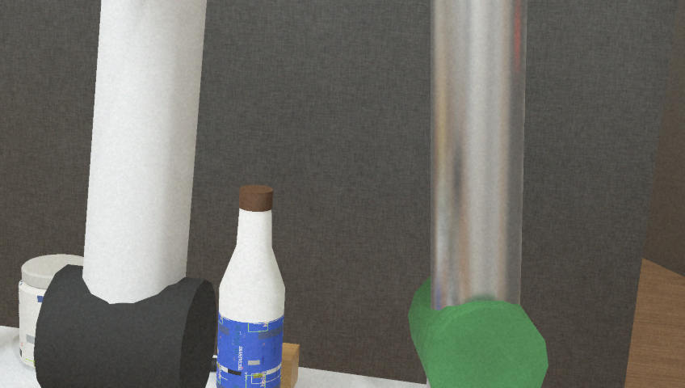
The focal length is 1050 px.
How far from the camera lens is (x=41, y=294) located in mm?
1057

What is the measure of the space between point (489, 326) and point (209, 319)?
249 millimetres

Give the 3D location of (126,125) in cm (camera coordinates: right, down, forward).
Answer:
(-13.5, -4.3, 65.8)

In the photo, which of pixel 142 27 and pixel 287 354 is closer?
pixel 142 27

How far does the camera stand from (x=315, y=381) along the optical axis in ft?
3.610

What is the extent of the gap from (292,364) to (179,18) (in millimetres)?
488

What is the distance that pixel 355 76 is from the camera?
1.405 metres

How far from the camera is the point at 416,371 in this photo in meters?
1.490

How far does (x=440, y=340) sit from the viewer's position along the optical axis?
2.789ft

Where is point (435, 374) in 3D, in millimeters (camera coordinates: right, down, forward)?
(76, 147, 858)

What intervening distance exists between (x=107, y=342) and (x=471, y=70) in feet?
1.138

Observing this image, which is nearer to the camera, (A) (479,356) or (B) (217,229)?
(A) (479,356)

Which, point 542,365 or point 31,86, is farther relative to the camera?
point 31,86

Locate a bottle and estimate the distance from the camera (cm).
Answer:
[251, 301], 93.7 cm

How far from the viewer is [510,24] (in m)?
0.810

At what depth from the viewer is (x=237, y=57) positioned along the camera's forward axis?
4.693 ft

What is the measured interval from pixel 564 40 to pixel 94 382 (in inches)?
34.04

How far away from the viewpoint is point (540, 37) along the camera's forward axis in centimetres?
134.7
